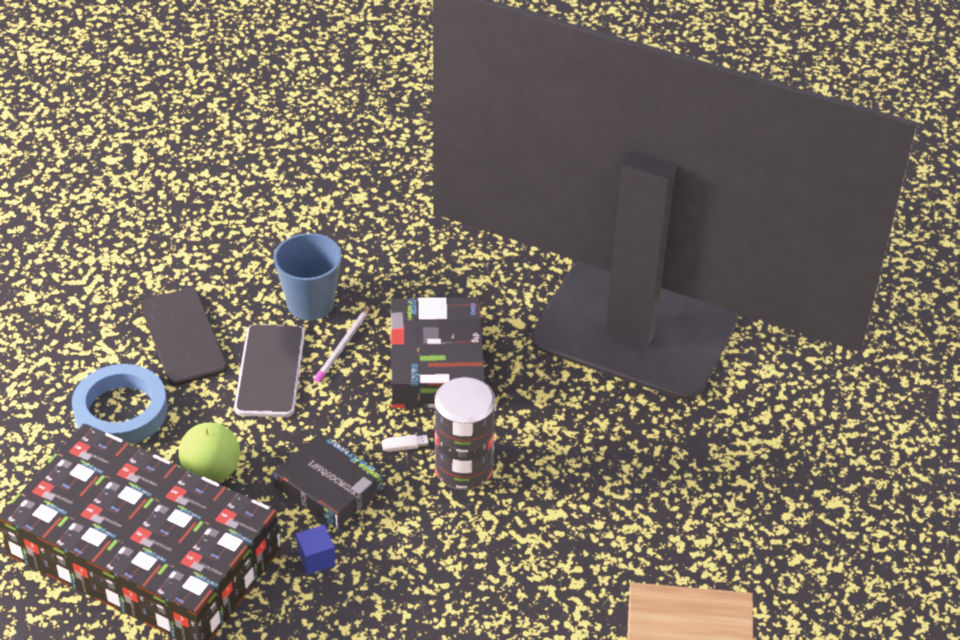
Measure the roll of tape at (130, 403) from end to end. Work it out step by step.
Actual size ≈ 11.1 cm
Edge pixels: (77, 388), (166, 413)
Size in pixels = √((166 − 77)² + (413 − 388)²) = 92 px
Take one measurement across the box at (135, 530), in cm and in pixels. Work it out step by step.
Actual size ≈ 26.5 cm
Edge pixels: (31, 479), (251, 587)
Size in pixels = √((251 − 31)² + (587 − 479)²) = 245 px
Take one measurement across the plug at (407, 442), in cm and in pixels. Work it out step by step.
Actual size ≈ 5.1 cm
Edge pixels: (383, 445), (427, 440)
Size in pixels = √((427 − 383)² + (445 − 440)²) = 44 px
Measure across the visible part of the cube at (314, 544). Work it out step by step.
Actual size ≈ 4.5 cm
Edge pixels: (309, 529), (322, 569)
Size in pixels = √((322 − 309)² + (569 − 529)²) = 42 px
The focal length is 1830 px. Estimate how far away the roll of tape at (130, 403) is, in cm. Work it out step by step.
Depth = focal length × actual size ÷ size in pixels = 1830 × 11.1 ÷ 92 = 220.8 cm
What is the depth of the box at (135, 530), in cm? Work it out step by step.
Depth = focal length × actual size ÷ size in pixels = 1830 × 26.5 ÷ 245 = 197.9 cm
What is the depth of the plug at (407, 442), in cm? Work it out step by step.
Depth = focal length × actual size ÷ size in pixels = 1830 × 5.1 ÷ 44 = 212.1 cm
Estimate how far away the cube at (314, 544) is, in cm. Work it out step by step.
Depth = focal length × actual size ÷ size in pixels = 1830 × 4.5 ÷ 42 = 196.1 cm
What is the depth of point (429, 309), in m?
2.19
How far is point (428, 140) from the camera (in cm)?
248.0
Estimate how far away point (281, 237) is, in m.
2.34
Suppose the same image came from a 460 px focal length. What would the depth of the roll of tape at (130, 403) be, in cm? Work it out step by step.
Depth = focal length × actual size ÷ size in pixels = 460 × 11.1 ÷ 92 = 55.5 cm
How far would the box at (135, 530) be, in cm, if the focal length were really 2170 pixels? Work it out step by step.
Depth = focal length × actual size ÷ size in pixels = 2170 × 26.5 ÷ 245 = 234.7 cm
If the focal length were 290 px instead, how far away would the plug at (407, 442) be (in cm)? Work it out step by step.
Depth = focal length × actual size ÷ size in pixels = 290 × 5.1 ÷ 44 = 33.6 cm
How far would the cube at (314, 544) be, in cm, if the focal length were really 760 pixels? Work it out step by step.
Depth = focal length × actual size ÷ size in pixels = 760 × 4.5 ÷ 42 = 81.4 cm
